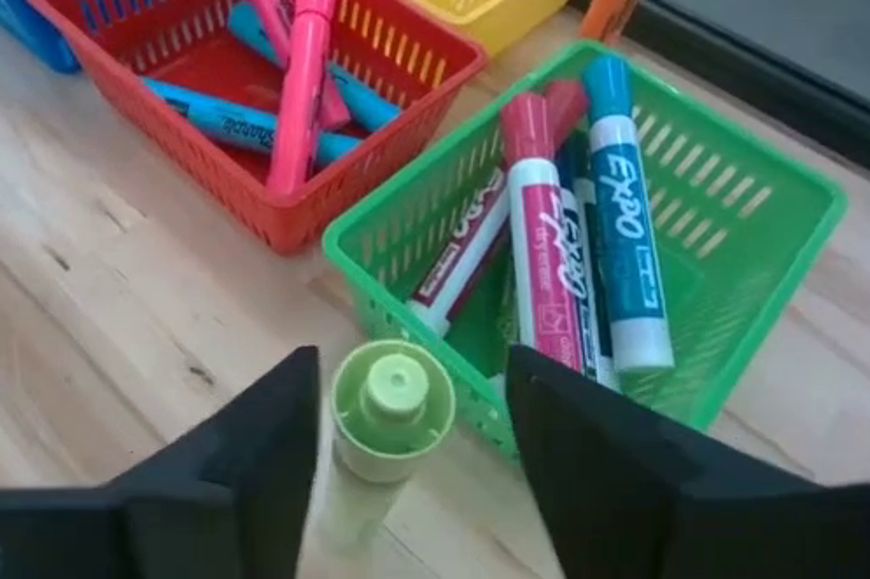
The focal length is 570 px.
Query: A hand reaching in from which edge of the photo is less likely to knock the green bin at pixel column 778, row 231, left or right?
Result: Left
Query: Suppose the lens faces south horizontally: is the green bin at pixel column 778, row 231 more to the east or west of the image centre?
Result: West
